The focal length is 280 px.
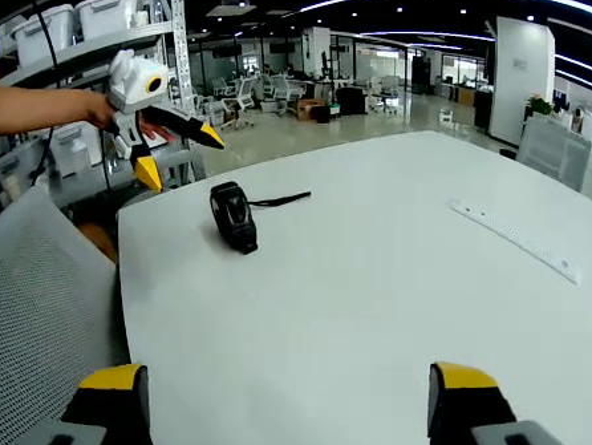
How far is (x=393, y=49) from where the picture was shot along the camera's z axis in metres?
5.421

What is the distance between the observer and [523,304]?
27.5cm

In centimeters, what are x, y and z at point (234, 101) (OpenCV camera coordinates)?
(-111.5, -222.2, 472.2)

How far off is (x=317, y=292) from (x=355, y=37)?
671.5 centimetres

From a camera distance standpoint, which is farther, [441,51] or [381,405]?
[441,51]

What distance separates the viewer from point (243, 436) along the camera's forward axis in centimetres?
18.3

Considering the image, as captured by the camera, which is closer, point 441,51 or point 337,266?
point 337,266

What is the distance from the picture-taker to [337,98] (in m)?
4.987

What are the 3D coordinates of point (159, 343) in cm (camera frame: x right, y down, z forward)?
(-15.2, 13.3, 26.5)

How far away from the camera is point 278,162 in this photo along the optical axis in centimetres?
73.9

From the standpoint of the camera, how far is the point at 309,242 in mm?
423

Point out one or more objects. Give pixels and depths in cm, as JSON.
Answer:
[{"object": "white power strip", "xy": [517, 238], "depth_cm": 40.2}, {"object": "small black tape measure", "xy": [234, 215], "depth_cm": 39.1}]

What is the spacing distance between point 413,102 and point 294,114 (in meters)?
2.674

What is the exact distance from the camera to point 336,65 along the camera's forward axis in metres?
5.413

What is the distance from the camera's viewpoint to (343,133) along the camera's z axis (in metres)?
4.052

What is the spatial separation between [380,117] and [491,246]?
5196mm

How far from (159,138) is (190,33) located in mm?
5679
